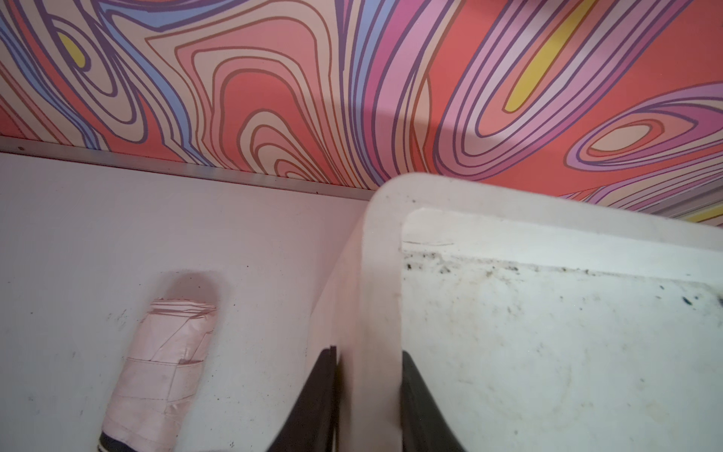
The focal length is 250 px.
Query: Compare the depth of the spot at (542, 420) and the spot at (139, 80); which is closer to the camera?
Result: Going with the spot at (542, 420).
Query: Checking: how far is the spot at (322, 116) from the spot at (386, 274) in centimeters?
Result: 28 cm
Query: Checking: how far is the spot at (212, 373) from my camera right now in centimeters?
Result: I'd say 28 cm.
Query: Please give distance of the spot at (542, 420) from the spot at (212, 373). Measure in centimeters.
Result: ~31 cm
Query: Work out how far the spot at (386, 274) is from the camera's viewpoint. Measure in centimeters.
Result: 9 cm from the camera.
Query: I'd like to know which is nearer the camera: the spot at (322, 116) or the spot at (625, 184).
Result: The nearer one is the spot at (322, 116).
